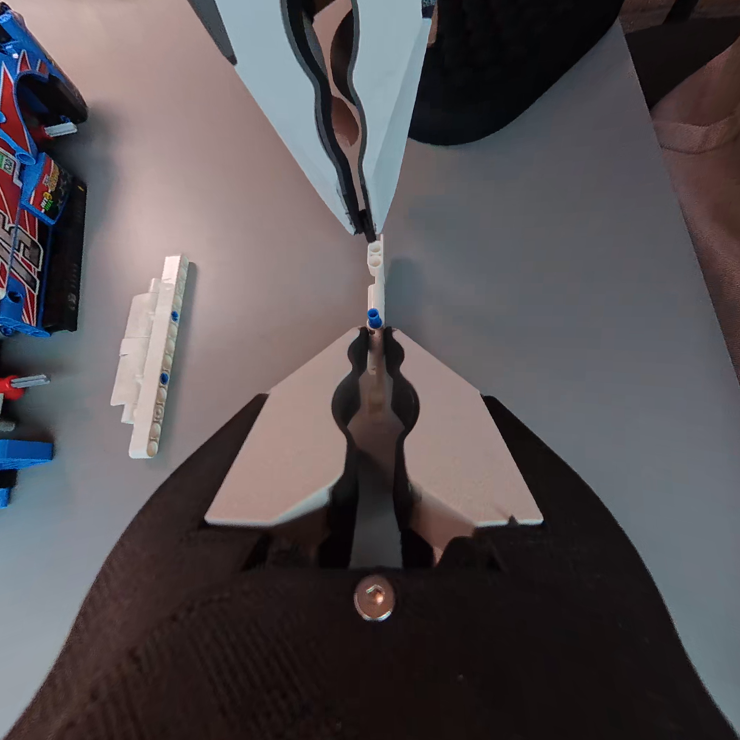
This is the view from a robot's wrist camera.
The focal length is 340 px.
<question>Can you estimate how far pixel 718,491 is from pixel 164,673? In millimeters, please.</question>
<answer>approximately 182 millimeters</answer>
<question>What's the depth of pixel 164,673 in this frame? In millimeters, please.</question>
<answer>approximately 44 millimeters</answer>
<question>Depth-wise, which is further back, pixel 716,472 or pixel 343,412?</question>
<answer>pixel 716,472</answer>
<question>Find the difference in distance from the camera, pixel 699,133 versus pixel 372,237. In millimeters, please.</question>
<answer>approximately 35 millimeters</answer>
